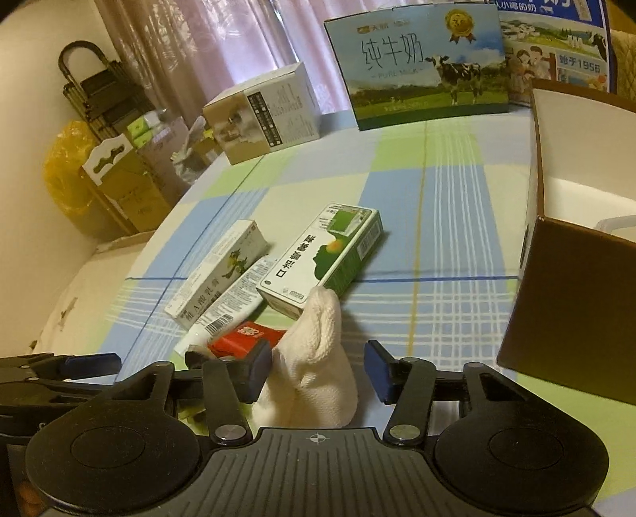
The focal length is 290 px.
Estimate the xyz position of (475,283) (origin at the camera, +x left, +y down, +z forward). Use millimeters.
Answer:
(-124, 7, 210)

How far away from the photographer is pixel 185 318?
247mm

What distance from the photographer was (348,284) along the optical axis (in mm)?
246

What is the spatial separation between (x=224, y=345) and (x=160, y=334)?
0.14 m

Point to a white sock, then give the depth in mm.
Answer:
(318, 357), 128 mm

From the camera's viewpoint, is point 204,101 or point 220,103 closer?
point 220,103

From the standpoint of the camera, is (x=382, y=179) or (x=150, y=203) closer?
(x=382, y=179)

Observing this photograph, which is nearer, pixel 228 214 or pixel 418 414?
pixel 418 414

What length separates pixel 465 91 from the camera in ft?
1.21

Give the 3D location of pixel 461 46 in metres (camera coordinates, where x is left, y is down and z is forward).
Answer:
(-0.218, -0.347, 0.312)

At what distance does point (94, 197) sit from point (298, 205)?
1.35 metres

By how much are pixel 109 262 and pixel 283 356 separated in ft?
4.66

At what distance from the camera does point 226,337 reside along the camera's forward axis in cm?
20.1

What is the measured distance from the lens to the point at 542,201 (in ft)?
0.29

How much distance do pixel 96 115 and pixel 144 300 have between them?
1592 mm

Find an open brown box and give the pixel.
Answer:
[576,298]

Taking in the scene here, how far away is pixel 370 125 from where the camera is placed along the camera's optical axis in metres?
0.45

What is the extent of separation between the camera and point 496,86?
13.63 inches

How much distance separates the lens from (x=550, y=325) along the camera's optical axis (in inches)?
4.33
